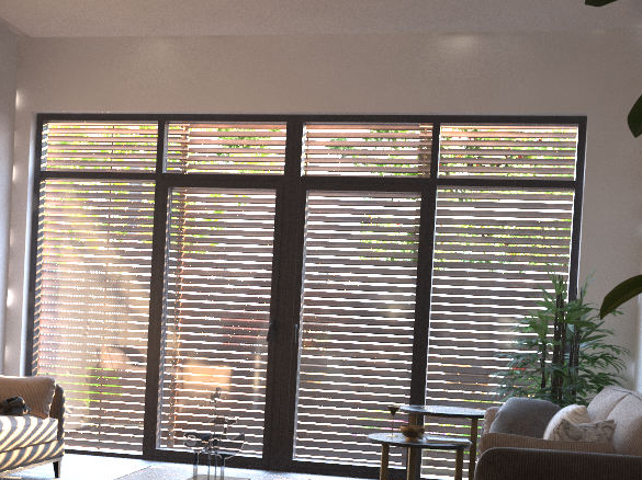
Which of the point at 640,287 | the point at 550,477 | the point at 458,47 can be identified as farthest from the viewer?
the point at 458,47

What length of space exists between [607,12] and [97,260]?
4.46 meters

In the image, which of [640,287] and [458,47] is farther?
[458,47]

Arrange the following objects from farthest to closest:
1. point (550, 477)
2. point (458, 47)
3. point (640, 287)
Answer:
point (458, 47) > point (550, 477) > point (640, 287)

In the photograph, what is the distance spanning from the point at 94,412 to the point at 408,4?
4188 millimetres

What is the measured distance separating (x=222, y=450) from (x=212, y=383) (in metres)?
3.00

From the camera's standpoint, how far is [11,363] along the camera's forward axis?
819 centimetres

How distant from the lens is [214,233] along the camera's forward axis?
322 inches

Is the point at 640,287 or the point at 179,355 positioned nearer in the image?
the point at 640,287

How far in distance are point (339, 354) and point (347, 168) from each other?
1.52 m

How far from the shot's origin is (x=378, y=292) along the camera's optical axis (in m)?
7.88

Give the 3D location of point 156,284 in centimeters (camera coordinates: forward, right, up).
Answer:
(814, -138, -37)

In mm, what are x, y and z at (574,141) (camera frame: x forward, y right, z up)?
(7737, 1957, 746)

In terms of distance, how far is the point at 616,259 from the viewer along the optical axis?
292 inches

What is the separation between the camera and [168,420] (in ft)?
26.5

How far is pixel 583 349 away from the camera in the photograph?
7384mm

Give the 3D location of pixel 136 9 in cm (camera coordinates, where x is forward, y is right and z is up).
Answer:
(726, -134, 166)

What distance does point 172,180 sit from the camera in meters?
8.20

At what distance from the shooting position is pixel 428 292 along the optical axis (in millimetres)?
7735

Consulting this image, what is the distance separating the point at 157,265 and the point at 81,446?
1.71 m

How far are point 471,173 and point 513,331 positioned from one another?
1291 millimetres

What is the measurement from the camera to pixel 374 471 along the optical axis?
7654mm
